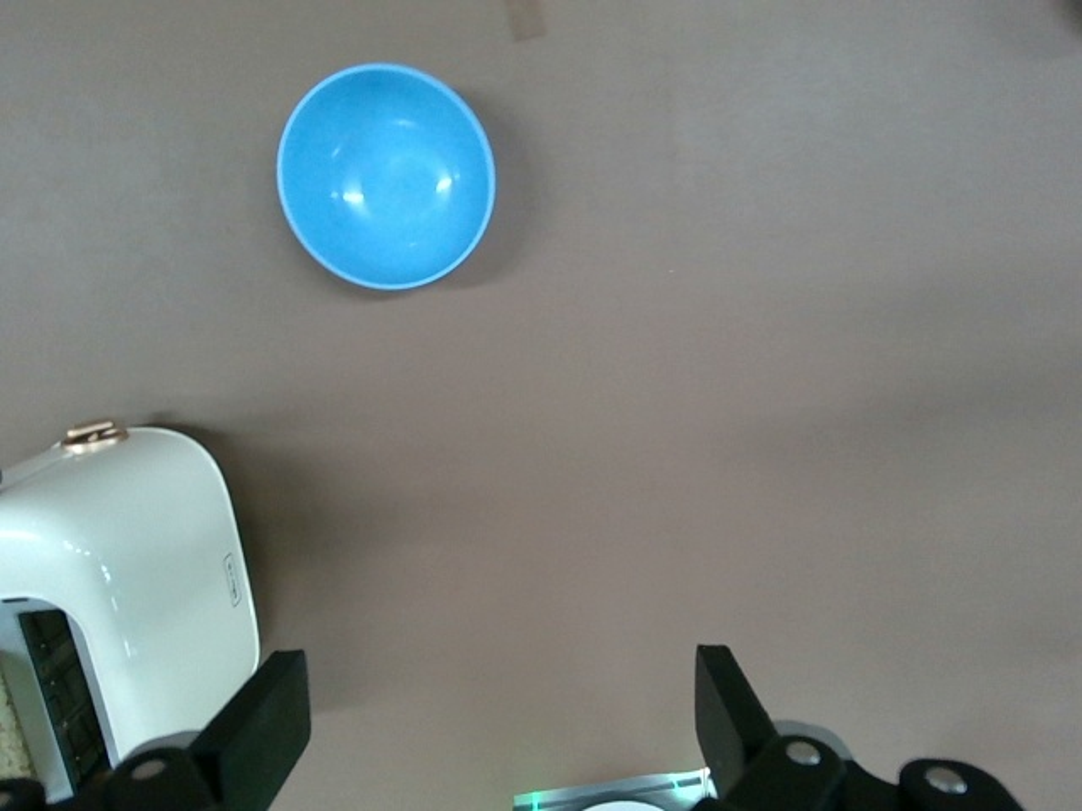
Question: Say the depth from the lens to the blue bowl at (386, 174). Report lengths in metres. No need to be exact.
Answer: The blue bowl at (386, 174) sits about 0.44 metres away.

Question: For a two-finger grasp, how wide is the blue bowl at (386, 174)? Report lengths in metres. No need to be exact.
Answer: That'd be about 0.14 metres.

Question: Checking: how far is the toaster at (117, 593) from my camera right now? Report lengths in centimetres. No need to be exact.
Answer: Approximately 35 centimetres.

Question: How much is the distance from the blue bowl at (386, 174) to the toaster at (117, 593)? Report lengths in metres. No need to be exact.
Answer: 0.30 metres

